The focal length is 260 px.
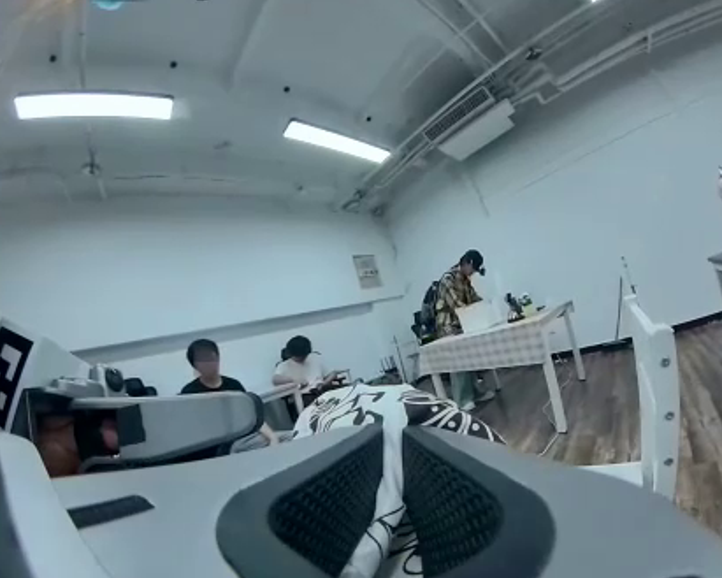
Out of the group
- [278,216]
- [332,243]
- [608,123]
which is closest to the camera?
[608,123]

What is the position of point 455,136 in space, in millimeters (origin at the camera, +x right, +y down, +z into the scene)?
(1062, -1794, 2678)

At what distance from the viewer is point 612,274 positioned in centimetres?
206.7

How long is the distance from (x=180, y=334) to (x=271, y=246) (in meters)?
1.48

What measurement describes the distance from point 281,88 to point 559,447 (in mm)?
3626

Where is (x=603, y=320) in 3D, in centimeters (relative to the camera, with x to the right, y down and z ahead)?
(264.2, 35.4, 217.2)

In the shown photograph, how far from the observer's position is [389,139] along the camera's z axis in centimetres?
329.2

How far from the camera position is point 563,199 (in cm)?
240.1

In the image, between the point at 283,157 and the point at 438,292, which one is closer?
the point at 438,292

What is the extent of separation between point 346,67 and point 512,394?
142.54 inches

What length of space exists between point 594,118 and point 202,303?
476.1cm

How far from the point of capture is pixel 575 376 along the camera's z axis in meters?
1.93

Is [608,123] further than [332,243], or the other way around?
[332,243]

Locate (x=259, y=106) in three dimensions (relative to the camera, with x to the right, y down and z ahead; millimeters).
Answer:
(-1068, -1818, 2303)

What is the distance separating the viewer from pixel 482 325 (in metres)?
1.85

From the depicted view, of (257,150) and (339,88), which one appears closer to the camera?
(339,88)

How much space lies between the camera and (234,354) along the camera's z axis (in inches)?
108.86

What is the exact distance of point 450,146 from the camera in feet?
9.34

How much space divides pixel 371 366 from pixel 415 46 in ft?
12.89

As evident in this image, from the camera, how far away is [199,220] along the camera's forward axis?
9.344 ft

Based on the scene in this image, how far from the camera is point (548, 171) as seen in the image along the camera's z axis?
2.48m

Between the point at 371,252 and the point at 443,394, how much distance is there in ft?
8.99

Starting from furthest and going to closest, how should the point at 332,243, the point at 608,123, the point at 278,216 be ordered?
the point at 332,243 > the point at 278,216 > the point at 608,123
